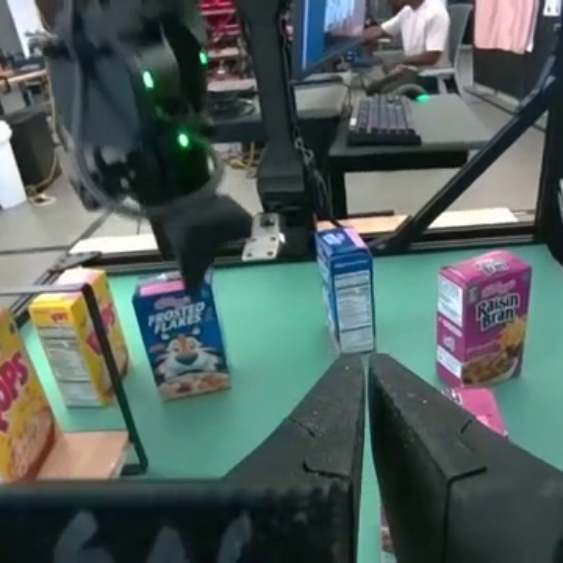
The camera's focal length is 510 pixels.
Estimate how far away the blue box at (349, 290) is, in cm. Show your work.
Actual size ≈ 5.2 cm
Endpoints: (322, 293), (372, 288)
Apparent size = √((372 - 322)² + (293 - 288)²) = 50 px
Distance from the camera = focal length · actual size / apparent size = 510 · 5.2 / 50 = 53.0 cm
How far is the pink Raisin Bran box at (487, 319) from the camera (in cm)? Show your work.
Actual size ≈ 8.2 cm
Endpoints: (437, 317), (526, 321)
Apparent size = √((526 - 437)² + (321 - 317)²) = 89 px
Distance from the camera = focal length · actual size / apparent size = 510 · 8.2 / 89 = 47.0 cm
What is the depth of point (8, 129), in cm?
374.4
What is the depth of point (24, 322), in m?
0.654
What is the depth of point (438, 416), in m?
0.075
